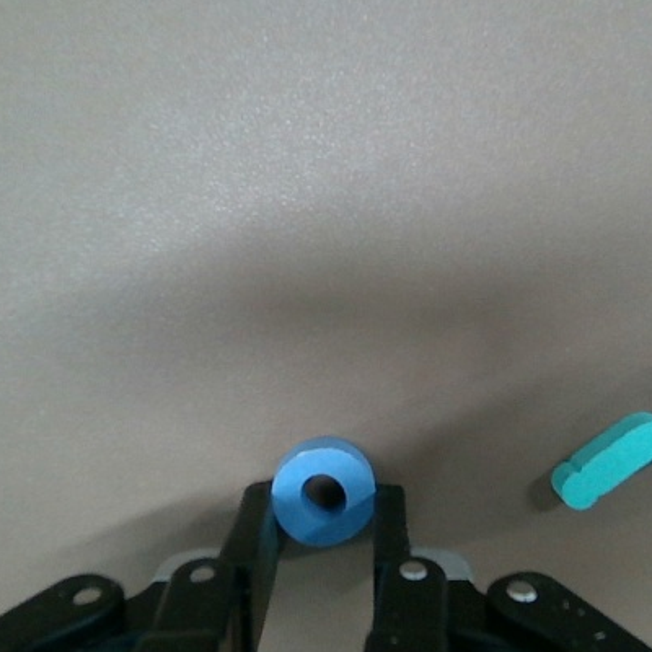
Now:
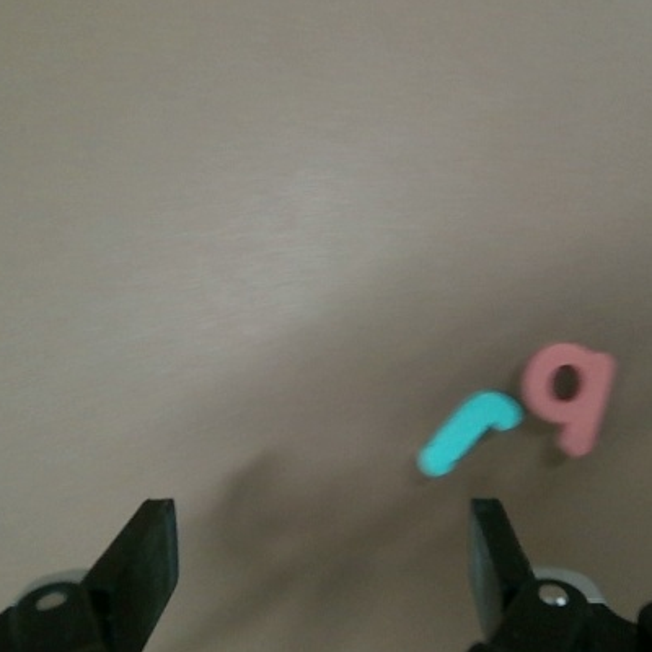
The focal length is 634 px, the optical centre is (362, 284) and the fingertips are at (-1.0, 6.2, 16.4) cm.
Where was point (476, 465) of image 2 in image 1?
[622, 502]
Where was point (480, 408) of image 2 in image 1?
[647, 437]
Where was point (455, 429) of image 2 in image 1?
[611, 456]
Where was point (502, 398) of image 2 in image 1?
out of view
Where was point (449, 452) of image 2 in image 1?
[598, 482]
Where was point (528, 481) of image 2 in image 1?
out of view
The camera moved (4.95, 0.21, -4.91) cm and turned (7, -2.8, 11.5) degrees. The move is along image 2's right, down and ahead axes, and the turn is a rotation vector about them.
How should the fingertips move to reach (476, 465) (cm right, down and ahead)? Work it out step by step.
Match in image 1: (622, 502)
Lens distortion: small
Corrected for the turn = (622, 502) rotated by (-7, 2.8, -11.5) degrees = (722, 534)
Disparity in x = 722 − 476 = 246 px
Pixels from centre = 722 − 362 = 360 px
Depth = (focal length × move right − pixels from centre × move ahead) ÷ disparity = (634 × 4.95 − 360 × (-4.91)) ÷ 246 = (3138.3 − (-1767.6)) ÷ 246 = 4905.9 ÷ 246 = 19.9 cm
Right of the camera = (x − centre x) × depth ÷ focal length = (476 − 362) × 19.9 ÷ 634 = 3.6 cm
Down from the camera = (y − centre y) × depth ÷ focal length = (465 − 284) × 19.9 ÷ 634 = 5.7 cm
From the fingertips = (right, down, depth) − fingertips = (3.6, 5.7, 19.9) − (-1.0, 6.2, 16.4) = (4.6, -0.5, 3.5) cm
Between the fingers? no
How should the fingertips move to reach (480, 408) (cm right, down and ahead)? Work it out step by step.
Match in image 1: (647, 437)
Lens distortion: small
Corrected for the turn = (647, 437) rotated by (-7, 2.8, -11.5) degrees = (730, 459)
Disparity in x = 730 − 480 = 250 px
Pixels from centre = 730 − 362 = 368 px
Depth = (focal length × move right − pixels from centre × move ahead) ÷ disparity = (634 × 4.95 − 368 × (-4.91)) ÷ 250 = (3138.3 − (-1806.88)) ÷ 250 = 4945.18 ÷ 250 = 19.8 cm
Right of the camera = (x − centre x) × depth ÷ focal length = (480 − 362) × 19.8 ÷ 634 = 3.7 cm
Down from the camera = (y − centre y) × depth ÷ focal length = (408 − 284) × 19.8 ÷ 634 = 3.9 cm
From the fingertips = (right, down, depth) − fingertips = (3.7, 3.9, 19.8) − (-1.0, 6.2, 16.4) = (4.7, -2.3, 3.4) cm
Between the fingers? no
